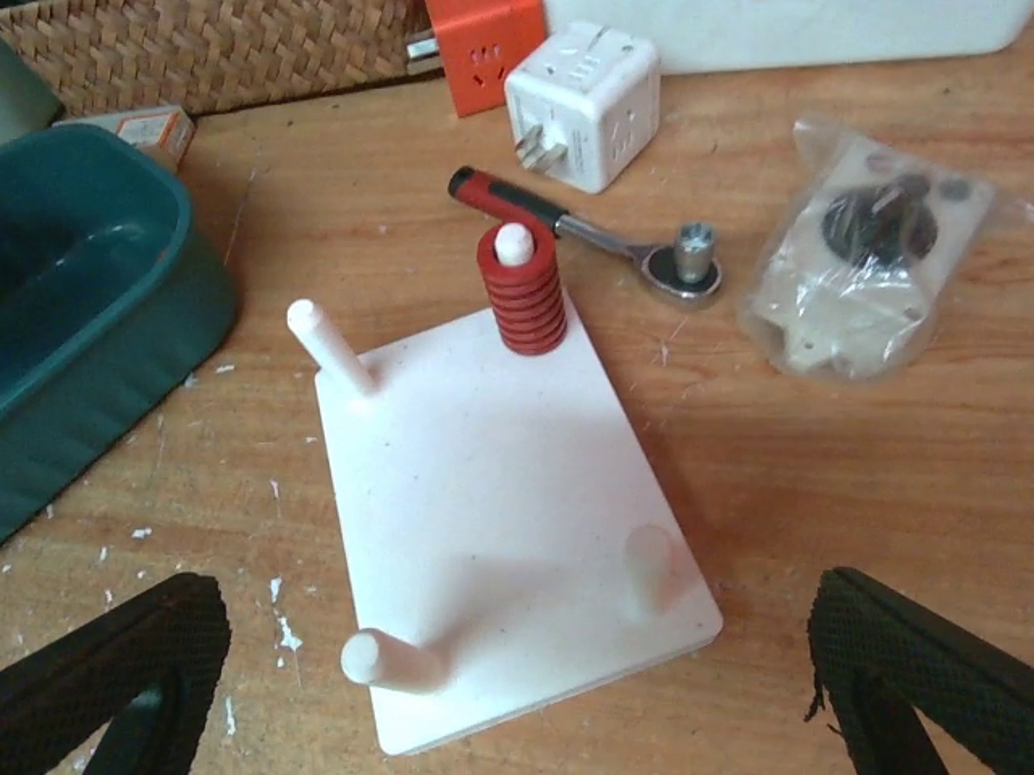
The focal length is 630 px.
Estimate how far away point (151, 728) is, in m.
0.081
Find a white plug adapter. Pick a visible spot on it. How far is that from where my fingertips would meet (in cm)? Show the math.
Where the fingertips would meet: at (517, 600), depth ≈ 9.6 cm
White plug adapter: at (579, 100), depth ≈ 28.4 cm
Forward = object depth − fingertip depth = 28.4 − 9.6 = 18.8 cm
Right of the fingertips ≈ 3.0 cm
Down from the fingertips ≈ -16.2 cm
Straight-line distance = √(forward² + right² + down²) = √(18.8² + 3.0² + (-16.2)²) = 25.0 cm
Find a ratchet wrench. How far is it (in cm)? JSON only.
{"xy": [582, 226], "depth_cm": 30.5}
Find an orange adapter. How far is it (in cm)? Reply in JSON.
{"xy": [485, 33], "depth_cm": 33.6}
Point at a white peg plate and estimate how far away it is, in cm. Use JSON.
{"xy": [501, 517], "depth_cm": 23.5}
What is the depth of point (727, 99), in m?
0.350
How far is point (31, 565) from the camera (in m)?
0.275
